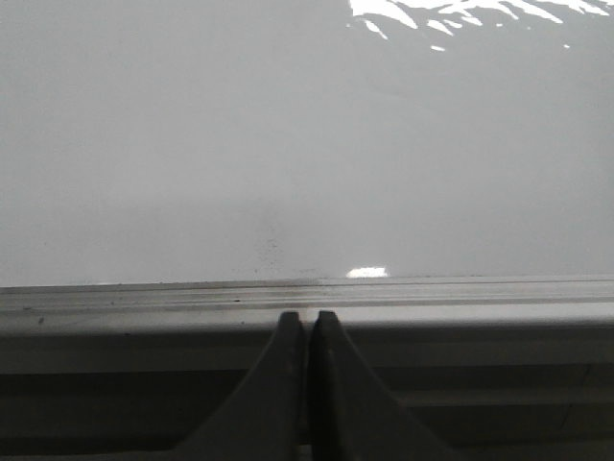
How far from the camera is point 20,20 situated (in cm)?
20.0

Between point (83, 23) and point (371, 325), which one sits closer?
point (371, 325)

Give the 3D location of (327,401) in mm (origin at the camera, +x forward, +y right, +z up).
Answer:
(80, 3, -32)

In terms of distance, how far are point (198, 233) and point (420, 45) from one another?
0.119m

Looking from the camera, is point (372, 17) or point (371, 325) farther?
point (372, 17)

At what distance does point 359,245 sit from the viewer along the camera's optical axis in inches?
7.41

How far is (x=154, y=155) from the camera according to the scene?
194 mm

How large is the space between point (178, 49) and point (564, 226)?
0.171 meters

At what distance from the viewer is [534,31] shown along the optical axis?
0.196 m

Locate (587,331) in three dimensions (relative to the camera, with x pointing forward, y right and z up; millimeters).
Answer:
(176, 103, -44)

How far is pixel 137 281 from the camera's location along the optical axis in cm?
18.9

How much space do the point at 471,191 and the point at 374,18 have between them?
8.1cm

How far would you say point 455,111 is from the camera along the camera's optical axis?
0.192 meters

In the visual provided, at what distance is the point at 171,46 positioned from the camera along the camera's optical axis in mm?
198

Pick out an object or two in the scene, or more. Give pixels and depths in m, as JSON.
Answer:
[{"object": "whiteboard", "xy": [289, 144], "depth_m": 0.193}, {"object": "edge strip", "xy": [307, 293], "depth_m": 0.186}]

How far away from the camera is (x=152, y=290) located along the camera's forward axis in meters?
0.185

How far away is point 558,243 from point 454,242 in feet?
0.130
